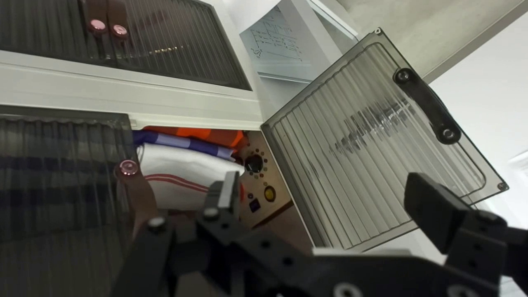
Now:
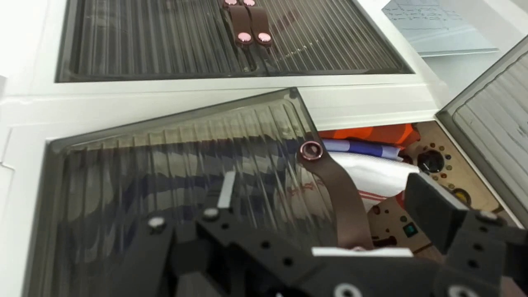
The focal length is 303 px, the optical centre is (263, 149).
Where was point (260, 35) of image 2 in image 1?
[115, 27]
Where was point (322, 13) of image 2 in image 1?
[184, 20]
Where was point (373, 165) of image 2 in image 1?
[208, 162]
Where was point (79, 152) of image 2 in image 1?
out of view
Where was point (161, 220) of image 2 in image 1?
on the gripper
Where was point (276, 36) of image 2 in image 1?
[133, 31]
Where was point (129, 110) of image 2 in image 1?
out of view
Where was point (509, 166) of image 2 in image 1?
[299, 171]
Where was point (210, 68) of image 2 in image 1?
[52, 47]
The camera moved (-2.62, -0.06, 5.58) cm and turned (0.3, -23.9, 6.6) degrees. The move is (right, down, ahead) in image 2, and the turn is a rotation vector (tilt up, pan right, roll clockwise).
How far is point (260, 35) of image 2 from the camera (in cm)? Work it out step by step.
In image 1: (115, 27)
Lens distortion: small
With the camera's turn undone = (115, 27) rotated by (-0.3, 23.9, -6.6) degrees = (241, 51)
Disparity in x = 241 - 260 = -19 px
Pixels from centre = 241 - 263 = -22 px
Depth = (focal length × move right - pixels from centre × move ahead) / disparity = (303 × (-2.62) - (-22) × 5.58) / (-19) = (-793.86 - (-122.76)) / (-19) = -671.1 / (-19) = 35.3 cm
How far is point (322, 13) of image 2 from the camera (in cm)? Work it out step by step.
In image 1: (184, 20)
Lens distortion: small
With the camera's turn undone = (184, 20) rotated by (-0.3, 23.9, -6.6) degrees = (298, 28)
Disparity in x = 298 - 322 = -24 px
Pixels from centre = 298 - 263 = 35 px
Depth = (focal length × move right - pixels from centre × move ahead) / disparity = (303 × (-2.62) - 35 × 5.58) / (-24) = (-793.86 - 195.3) / (-24) = -989.16 / (-24) = 41.2 cm
